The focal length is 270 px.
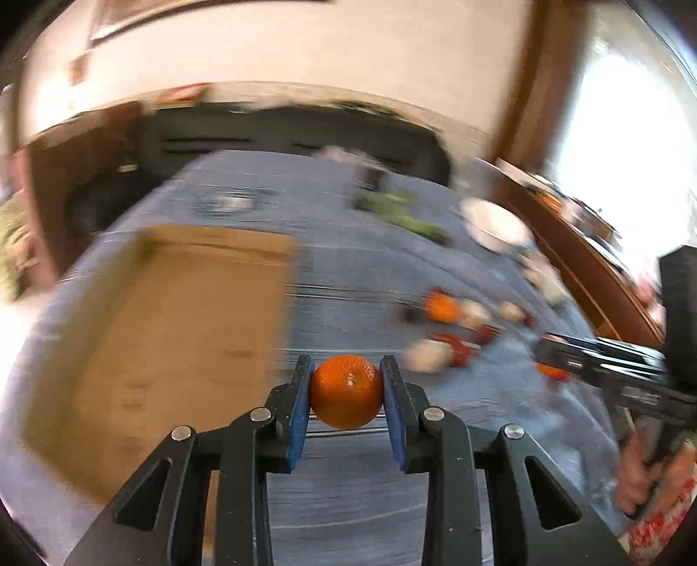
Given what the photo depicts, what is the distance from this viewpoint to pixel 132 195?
38.85 inches

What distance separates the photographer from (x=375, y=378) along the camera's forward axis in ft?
0.353

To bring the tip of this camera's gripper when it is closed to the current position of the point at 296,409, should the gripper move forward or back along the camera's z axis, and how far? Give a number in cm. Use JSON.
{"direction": "back", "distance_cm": 4.7}

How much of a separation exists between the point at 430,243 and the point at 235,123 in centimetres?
126.6

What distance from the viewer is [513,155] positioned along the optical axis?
986 millimetres

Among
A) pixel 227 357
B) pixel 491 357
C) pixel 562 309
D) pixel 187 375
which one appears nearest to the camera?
pixel 187 375

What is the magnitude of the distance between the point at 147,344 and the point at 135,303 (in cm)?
6.2

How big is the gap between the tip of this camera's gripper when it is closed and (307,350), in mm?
116

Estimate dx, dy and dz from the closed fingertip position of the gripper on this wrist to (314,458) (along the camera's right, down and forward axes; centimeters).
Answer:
(-2.4, 8.6, 3.7)

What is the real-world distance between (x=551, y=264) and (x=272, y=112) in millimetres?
1408

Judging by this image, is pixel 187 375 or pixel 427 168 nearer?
pixel 187 375

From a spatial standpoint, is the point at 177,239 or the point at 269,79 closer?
the point at 177,239

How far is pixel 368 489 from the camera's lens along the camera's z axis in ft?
0.512

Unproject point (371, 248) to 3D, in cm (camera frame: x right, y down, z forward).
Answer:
(3.4, -6.3, 37.8)

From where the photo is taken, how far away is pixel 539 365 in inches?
11.01

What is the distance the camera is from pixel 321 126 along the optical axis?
3.796 feet

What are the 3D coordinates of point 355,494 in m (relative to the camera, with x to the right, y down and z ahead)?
(0.006, 0.144, 0.152)

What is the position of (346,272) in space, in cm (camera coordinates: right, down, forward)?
(-0.2, -2.6, 33.5)

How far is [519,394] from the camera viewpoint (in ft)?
0.791

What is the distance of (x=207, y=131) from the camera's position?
108.6cm

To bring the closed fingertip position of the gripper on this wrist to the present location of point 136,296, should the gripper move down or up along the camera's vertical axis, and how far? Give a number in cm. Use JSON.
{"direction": "up", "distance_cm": 3.1}

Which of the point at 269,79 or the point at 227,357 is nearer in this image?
the point at 227,357

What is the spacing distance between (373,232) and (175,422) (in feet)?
1.192

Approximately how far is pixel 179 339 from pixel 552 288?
57.3cm

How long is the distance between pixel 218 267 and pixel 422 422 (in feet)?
0.931

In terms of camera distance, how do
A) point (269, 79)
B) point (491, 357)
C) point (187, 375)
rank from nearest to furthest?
1. point (187, 375)
2. point (491, 357)
3. point (269, 79)

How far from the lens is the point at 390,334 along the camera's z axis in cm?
27.6
